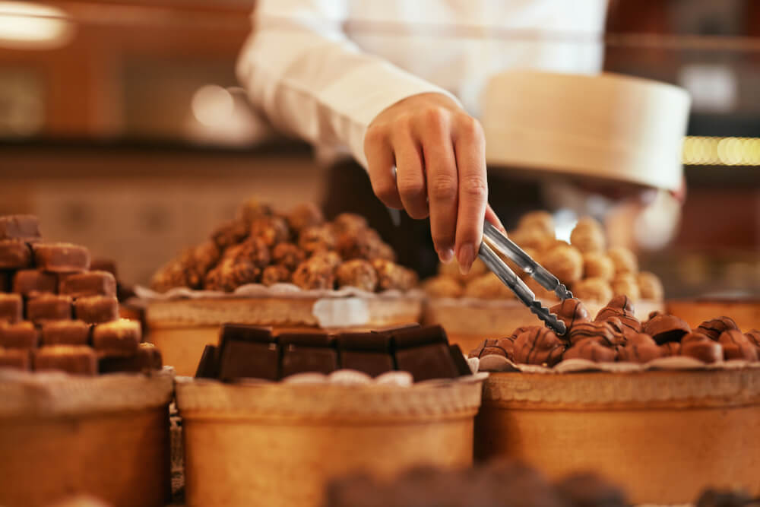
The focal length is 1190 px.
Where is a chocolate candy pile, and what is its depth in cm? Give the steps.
Position in the image: (330, 353)
Endpoints: (202, 356), (460, 353)
Apparent span = √((460 − 202)² + (356 − 353)²) = 258 px
Real span ≈ 16.4 cm
Distance = focal length × real span / apparent span = 1190 × 16.4 / 258 = 75.6 cm
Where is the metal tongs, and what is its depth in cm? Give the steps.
Position in the image: (528, 268)
Endpoints: (482, 230), (566, 329)
Apparent span = √((566 − 482)² + (329 − 230)²) = 130 px
Real span ≈ 9.2 cm
Distance = focal length × real span / apparent span = 1190 × 9.2 / 130 = 84.2 cm
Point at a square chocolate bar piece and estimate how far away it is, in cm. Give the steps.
Position in the image: (66, 359)
Endpoints: (34, 357), (96, 361)
Apparent span = √((96 − 34)² + (361 − 357)²) = 62 px
Real span ≈ 3.8 cm
Distance = focal length × real span / apparent span = 1190 × 3.8 / 62 = 72.9 cm
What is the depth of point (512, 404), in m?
0.783
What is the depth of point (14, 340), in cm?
72.8
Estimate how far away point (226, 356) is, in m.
0.752
